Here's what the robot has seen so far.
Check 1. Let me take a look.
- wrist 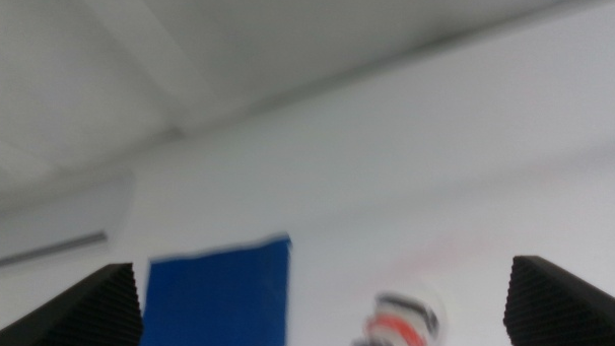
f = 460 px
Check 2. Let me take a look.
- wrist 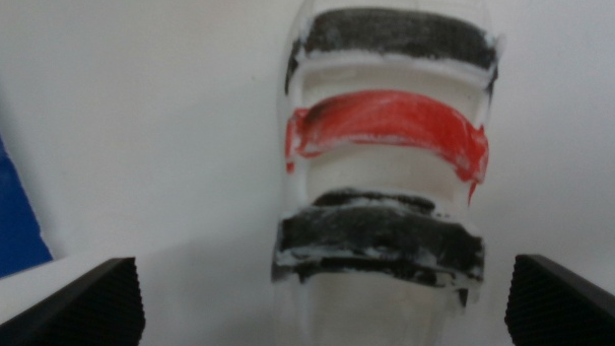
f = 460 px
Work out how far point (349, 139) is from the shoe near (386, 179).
~1.4 cm
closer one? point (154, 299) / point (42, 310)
Point (42, 310)
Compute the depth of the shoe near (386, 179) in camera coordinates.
~11.7 cm
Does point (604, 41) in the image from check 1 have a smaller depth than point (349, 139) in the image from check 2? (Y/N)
N
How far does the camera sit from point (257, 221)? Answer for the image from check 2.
~16.4 cm
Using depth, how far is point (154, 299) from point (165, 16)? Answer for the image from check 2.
~10.1 cm
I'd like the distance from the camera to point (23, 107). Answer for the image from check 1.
~63.7 cm
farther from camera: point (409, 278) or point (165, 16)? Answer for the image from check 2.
Point (165, 16)
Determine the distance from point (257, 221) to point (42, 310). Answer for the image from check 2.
~8.2 cm
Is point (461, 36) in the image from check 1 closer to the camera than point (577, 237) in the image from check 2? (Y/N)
N
